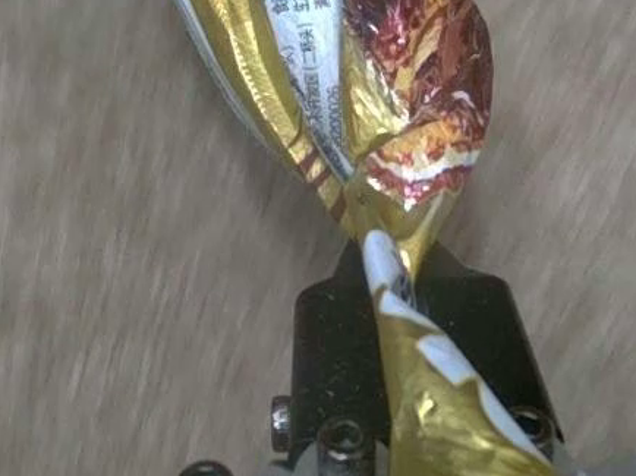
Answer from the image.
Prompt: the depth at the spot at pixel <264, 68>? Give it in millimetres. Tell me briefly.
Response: 136mm.

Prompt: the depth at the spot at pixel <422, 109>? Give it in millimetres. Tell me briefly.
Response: 130mm.

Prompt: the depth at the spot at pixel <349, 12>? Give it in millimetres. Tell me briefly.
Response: 135mm.

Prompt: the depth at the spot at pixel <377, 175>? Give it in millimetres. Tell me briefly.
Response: 129mm.

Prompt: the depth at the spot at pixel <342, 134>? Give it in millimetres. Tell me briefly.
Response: 134mm.

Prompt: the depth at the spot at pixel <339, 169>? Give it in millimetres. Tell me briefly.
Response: 135mm.

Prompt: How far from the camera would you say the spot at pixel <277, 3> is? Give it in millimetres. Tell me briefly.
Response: That's 137mm.

